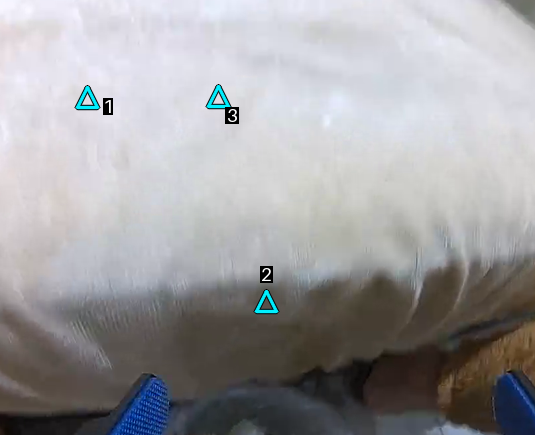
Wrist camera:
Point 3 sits 217 mm from the camera.
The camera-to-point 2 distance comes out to 188 mm.
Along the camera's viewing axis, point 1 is 190 mm out.
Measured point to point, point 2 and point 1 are 137 mm apart.
